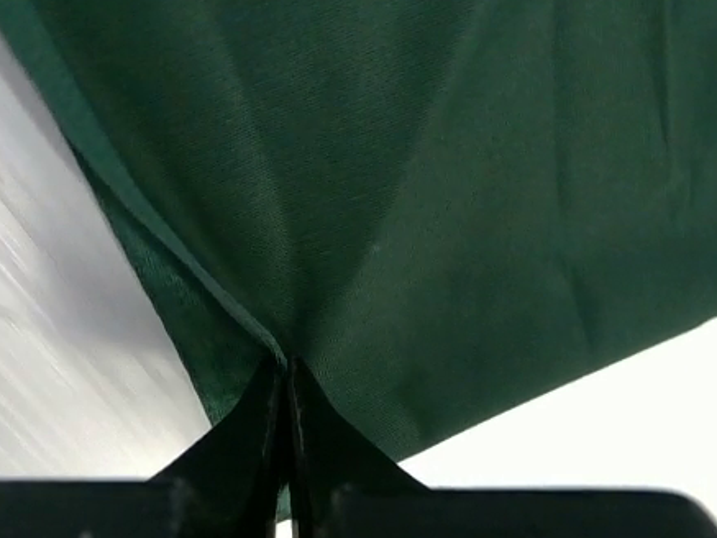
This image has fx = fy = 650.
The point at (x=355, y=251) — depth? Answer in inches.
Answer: 5.7 inches
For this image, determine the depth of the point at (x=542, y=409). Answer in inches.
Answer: 7.6 inches
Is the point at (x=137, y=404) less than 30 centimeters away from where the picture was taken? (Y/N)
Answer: Y
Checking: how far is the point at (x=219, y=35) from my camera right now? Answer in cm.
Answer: 11.7 centimeters
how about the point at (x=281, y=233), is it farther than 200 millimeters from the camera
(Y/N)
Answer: N
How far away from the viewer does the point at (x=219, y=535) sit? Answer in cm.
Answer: 4.3 centimeters
